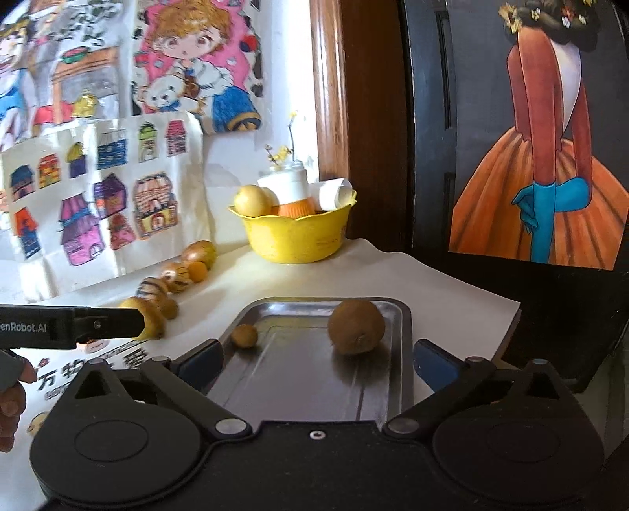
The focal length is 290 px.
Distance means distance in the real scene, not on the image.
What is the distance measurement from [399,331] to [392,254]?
0.786 ft

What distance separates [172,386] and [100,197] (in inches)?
17.41

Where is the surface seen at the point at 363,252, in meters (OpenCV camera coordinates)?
(0.080, -0.032, 0.513)

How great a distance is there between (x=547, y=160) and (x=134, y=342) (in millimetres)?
900

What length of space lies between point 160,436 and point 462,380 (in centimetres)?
7.8

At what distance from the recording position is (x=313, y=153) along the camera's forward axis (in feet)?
1.823

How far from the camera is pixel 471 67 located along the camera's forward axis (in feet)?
1.605

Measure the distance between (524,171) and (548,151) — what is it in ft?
0.307

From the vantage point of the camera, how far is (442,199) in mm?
659

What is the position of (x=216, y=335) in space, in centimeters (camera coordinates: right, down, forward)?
(-12.1, 7.7, 33.2)

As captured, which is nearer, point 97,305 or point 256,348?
point 256,348

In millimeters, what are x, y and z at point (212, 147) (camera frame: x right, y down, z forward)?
(-191, -224, 475)

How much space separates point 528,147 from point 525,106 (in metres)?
0.103

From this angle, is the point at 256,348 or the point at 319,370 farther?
the point at 256,348

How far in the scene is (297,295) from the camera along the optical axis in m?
0.405

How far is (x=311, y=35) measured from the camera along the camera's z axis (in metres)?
0.443

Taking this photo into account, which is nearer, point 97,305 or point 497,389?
point 497,389

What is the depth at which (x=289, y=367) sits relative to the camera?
277 millimetres

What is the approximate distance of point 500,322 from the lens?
0.312 metres

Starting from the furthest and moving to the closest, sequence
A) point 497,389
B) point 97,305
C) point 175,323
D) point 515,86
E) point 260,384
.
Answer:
point 515,86 → point 97,305 → point 175,323 → point 260,384 → point 497,389

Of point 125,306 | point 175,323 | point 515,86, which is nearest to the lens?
point 125,306

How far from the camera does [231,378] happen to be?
0.266m

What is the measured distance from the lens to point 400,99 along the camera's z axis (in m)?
0.565
